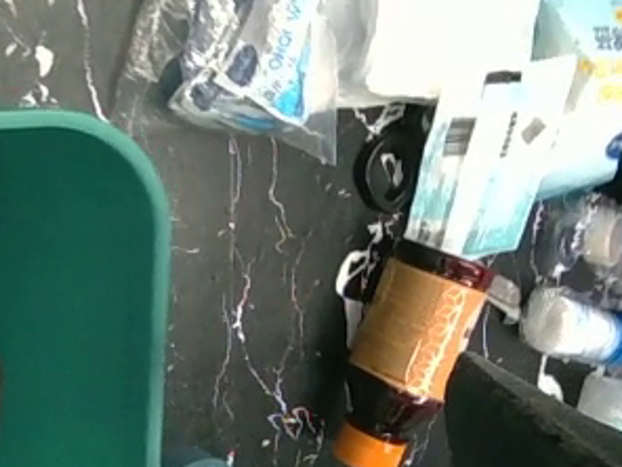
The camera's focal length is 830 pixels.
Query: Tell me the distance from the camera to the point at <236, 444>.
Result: 13.4 inches
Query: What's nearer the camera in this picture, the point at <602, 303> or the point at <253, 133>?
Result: the point at <253, 133>
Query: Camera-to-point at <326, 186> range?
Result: 13.2 inches
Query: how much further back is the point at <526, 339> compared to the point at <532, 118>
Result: 3.5 inches
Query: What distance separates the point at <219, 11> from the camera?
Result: 10.4 inches
